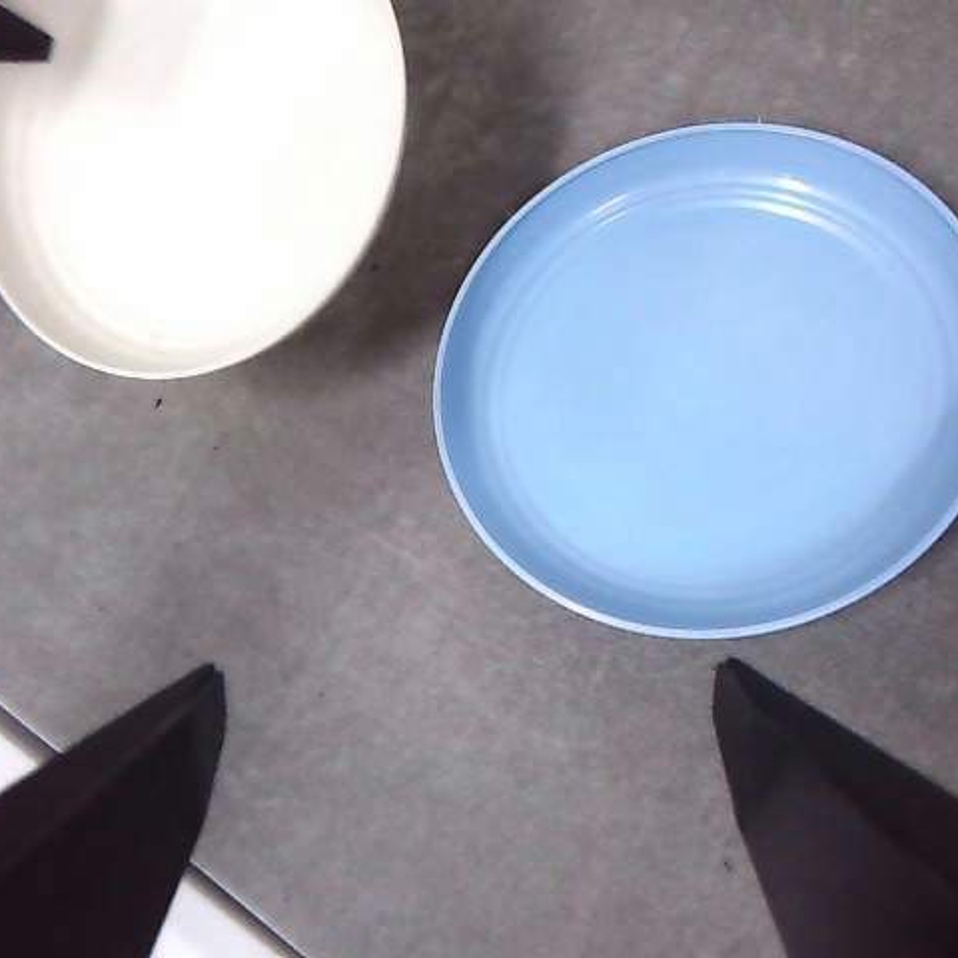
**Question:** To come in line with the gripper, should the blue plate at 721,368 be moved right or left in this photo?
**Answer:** Left.

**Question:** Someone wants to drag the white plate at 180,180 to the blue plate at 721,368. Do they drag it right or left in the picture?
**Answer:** Right.

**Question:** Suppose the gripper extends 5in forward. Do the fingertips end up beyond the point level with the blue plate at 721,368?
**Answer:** No.

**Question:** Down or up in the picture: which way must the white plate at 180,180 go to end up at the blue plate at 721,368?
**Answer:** Down.

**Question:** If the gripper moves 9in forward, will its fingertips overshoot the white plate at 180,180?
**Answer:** No.

